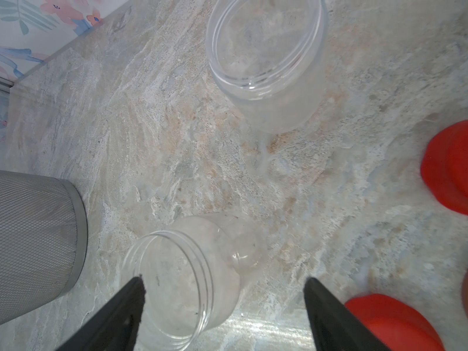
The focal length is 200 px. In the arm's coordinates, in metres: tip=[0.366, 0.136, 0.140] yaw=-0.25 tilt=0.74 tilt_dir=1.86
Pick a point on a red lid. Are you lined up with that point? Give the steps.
Red lid: pixel (392, 319)
Going straight down, the gripper lands at: (278, 245)
Offset right in the image ≈ 0.086 m
Offset up in the image ≈ -0.039 m
Image right, in the arm's axes = (cos(yaw), sin(yaw)) = (cos(-0.25), sin(-0.25)) = (0.969, -0.247)
Image up, in the arm's axes = (-sin(yaw), cos(yaw)) = (0.247, 0.969)
Move = offset right × image right + offset up × image up = 0.086 × (0.969, -0.247) + (-0.039) × (0.247, 0.969) = (0.074, -0.059) m
Goal = tip + move = (0.366, 0.136) + (0.074, -0.059) = (0.440, 0.077) m
Distance to move = √(0.074² + (-0.059)²) = 0.095 m
Lined up (within 0.02 m)? 0.095 ≥ 0.02, so no
